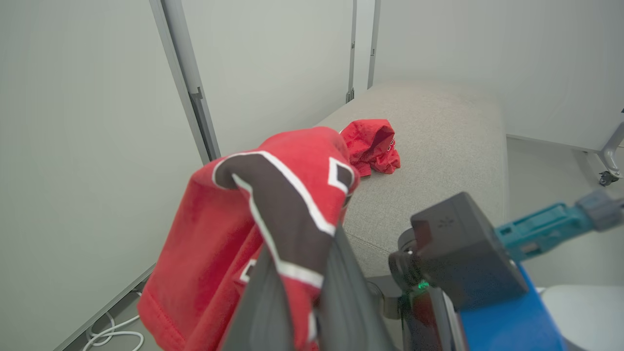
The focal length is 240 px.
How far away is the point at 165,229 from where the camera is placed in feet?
2.247

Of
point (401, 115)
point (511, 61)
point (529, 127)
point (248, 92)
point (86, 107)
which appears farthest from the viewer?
point (529, 127)

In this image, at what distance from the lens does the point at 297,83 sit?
104.5 centimetres

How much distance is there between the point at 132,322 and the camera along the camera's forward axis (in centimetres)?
62.0

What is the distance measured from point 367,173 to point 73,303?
0.733 metres

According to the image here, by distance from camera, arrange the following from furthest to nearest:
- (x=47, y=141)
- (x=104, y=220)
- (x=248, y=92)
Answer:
(x=248, y=92) → (x=104, y=220) → (x=47, y=141)

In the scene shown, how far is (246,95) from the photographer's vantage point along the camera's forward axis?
2.695ft

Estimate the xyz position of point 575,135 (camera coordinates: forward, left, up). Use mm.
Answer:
(1089, -1285, 162)

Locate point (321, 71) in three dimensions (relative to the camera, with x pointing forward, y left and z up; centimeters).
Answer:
(117.3, -4.8, 48.1)

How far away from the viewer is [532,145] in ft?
3.979

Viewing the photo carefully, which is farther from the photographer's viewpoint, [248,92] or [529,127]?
[529,127]

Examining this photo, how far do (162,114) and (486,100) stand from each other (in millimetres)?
1117

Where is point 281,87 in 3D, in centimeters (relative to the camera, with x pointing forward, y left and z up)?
(96.1, 12.3, 32.8)

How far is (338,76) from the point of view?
1338 millimetres

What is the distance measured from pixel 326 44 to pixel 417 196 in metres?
0.960

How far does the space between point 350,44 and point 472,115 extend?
0.850 m

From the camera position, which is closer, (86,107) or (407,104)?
(86,107)

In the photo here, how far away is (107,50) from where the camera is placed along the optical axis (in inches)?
18.39

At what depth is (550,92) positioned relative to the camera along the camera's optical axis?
1.051 meters

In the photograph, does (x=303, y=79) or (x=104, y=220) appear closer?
(x=104, y=220)

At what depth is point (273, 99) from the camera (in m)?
0.942

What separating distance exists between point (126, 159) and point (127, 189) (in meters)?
0.076

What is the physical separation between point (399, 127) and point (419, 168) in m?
0.201
